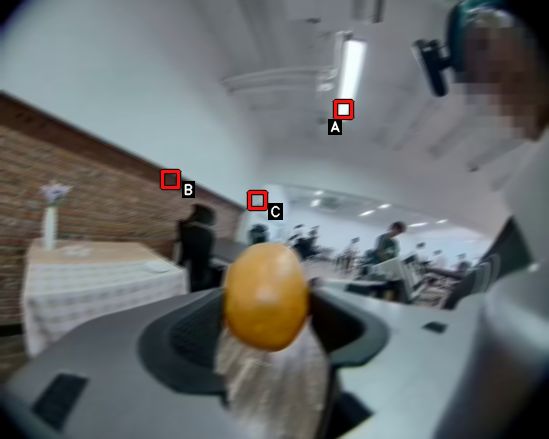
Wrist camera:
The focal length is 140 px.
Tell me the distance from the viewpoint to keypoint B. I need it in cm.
approx. 127 cm
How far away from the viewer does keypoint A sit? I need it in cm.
approx. 160 cm
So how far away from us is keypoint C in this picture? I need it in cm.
approx. 305 cm
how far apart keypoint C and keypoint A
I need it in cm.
approx. 228 cm
